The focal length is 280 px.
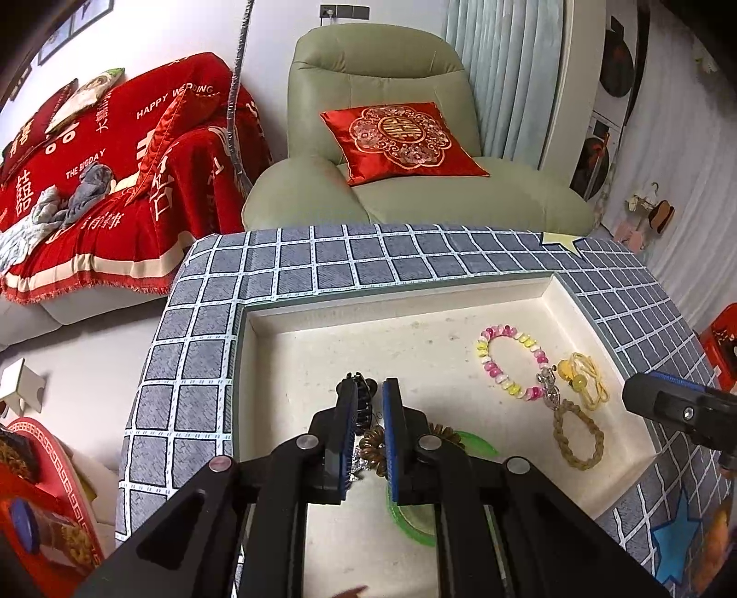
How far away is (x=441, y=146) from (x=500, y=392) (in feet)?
2.587

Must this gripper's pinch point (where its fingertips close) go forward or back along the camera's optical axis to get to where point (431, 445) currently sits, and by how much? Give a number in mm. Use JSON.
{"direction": "back", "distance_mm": 53}

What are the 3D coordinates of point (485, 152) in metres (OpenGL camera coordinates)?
(0.516, 0.742, -1.066)

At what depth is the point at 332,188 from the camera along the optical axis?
58.6 centimetres

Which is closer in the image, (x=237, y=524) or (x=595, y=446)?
(x=237, y=524)

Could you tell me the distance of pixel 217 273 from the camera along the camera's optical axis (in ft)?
0.887

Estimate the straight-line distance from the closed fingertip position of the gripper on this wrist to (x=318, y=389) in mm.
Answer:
74

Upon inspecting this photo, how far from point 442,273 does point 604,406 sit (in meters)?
0.213

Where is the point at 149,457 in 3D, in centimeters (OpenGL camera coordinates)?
(-16.0, -10.2, -13.7)

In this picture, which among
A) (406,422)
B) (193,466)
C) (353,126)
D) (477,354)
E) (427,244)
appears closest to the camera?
(406,422)

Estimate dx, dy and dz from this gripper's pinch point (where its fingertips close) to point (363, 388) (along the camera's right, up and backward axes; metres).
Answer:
(-0.005, -0.010, -0.037)

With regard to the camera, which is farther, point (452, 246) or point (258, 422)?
point (452, 246)

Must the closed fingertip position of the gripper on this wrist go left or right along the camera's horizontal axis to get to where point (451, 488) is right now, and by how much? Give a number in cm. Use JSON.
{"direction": "right", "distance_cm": 2.0}

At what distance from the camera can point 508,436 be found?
17.0cm

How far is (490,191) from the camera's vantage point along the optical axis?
0.660 metres

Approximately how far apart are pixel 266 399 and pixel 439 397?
121mm

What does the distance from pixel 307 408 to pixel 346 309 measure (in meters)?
0.082

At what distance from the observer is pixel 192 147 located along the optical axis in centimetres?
50.0

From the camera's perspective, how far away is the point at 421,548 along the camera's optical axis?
0.400 ft

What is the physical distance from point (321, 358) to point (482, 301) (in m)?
0.152

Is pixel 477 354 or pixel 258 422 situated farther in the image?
pixel 477 354

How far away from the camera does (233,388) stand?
15.4 cm

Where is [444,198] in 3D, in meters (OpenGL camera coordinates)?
(0.173, 0.275, -0.619)

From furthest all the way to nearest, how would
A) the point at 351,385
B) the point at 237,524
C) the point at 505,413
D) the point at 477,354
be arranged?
the point at 477,354 > the point at 505,413 > the point at 351,385 > the point at 237,524

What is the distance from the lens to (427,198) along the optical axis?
619 millimetres

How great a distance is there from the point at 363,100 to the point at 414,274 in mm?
917

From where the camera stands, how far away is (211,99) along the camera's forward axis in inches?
26.37
